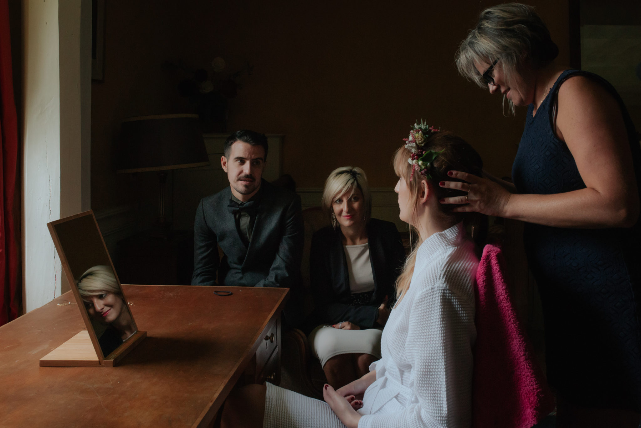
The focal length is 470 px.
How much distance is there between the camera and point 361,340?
194cm

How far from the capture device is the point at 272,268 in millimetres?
2090

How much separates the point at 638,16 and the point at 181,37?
3.30 metres

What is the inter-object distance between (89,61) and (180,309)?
1133mm

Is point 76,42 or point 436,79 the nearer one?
point 76,42

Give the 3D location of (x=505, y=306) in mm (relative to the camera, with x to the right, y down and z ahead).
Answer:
(364, 181, 923)

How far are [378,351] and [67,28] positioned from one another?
5.67 feet

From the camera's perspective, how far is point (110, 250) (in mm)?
2451

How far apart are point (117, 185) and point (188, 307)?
1408 mm

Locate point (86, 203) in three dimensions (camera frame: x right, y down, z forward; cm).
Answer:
(-93, -4, 186)

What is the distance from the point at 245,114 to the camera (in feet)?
11.8

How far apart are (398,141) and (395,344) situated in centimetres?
269

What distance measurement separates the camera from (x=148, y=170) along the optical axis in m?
2.28

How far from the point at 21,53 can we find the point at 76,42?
0.62 ft

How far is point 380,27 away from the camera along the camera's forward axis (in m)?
3.56

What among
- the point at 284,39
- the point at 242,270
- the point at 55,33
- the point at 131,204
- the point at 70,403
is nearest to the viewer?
the point at 70,403

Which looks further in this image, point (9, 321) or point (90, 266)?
point (9, 321)

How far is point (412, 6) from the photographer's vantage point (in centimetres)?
354

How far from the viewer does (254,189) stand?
2.14m

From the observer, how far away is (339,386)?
1.91 metres

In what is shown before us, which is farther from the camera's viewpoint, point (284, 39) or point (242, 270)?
point (284, 39)

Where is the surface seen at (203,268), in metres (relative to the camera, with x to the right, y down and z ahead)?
(-0.54, 0.26, 2.19)

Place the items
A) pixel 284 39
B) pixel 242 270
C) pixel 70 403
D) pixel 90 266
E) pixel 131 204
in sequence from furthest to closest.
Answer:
pixel 284 39 → pixel 131 204 → pixel 242 270 → pixel 90 266 → pixel 70 403
